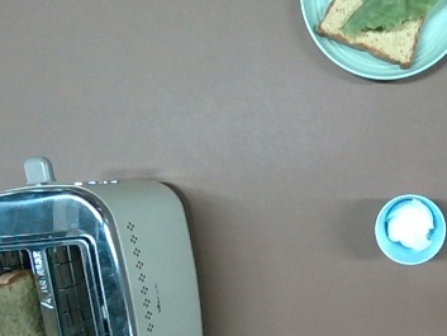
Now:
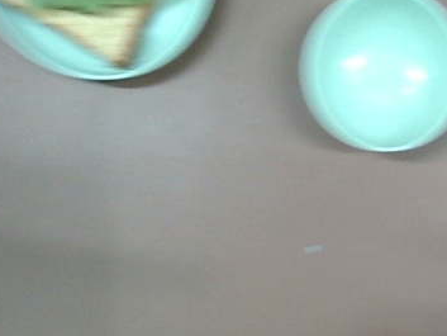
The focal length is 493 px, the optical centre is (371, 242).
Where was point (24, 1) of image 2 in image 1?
[342, 30]
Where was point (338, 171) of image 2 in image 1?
out of view
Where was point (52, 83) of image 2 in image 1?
[350, 88]
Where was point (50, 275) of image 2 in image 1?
[359, 236]
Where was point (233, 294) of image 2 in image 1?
out of view
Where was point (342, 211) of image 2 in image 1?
out of view
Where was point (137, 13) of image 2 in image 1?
[416, 24]
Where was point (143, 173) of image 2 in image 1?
[423, 147]
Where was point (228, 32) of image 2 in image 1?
out of view
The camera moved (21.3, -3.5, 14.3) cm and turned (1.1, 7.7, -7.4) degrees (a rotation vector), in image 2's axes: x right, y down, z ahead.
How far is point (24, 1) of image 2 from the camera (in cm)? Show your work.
Match in image 1: (342, 30)
Lens distortion: small
With the camera's turn undone = (342, 30) rotated by (-1.1, -7.7, 7.4) degrees = (303, 32)
Shift in x = 303 - 24 = 279 px
Pixels from centre = 303 - 371 = -68 px
Depth = (focal length * move right - pixels from centre * move ahead) / shift = (493 * 21.3 - (-68) * 14.3) / 279 = (10500.9 - (-972.4)) / 279 = 11473.3 / 279 = 41.1 cm
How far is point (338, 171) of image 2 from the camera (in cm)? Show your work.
Match in image 1: out of view, so can't triangulate
Estimated depth ≈ 47.6 cm
